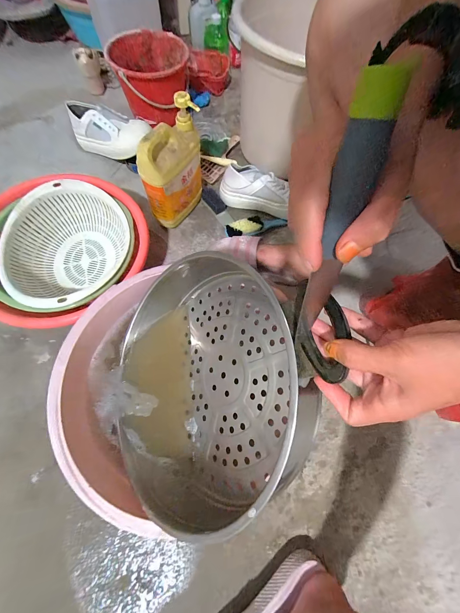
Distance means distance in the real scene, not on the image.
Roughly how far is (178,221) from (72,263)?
254 mm

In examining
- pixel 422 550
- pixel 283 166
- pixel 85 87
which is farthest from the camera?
pixel 85 87

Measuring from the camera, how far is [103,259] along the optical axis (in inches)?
22.28

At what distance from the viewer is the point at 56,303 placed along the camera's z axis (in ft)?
1.440

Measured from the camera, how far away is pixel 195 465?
1.298 feet

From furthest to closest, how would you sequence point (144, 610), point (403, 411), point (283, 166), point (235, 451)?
point (283, 166) > point (144, 610) > point (235, 451) > point (403, 411)

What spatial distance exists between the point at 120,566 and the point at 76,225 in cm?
64.0

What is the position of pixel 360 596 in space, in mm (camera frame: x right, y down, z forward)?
(203, 452, 420)

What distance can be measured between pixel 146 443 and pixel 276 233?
1.744 feet

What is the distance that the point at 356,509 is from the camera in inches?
18.09

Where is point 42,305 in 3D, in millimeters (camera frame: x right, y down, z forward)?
(-314, -4, 437)

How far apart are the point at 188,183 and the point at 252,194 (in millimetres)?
156

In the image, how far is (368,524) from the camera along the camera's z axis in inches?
17.88

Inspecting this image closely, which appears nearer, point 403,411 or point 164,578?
point 403,411

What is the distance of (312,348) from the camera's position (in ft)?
0.778

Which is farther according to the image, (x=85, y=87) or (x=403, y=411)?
(x=85, y=87)

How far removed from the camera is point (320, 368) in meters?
0.226

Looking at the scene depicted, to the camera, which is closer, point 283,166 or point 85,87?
point 283,166

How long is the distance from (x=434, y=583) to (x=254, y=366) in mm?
480

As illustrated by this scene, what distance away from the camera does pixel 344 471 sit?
0.479 meters

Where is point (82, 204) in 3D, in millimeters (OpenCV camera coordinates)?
(-319, -222, 554)

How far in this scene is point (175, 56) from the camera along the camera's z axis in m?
0.700

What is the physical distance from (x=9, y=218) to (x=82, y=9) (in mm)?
770
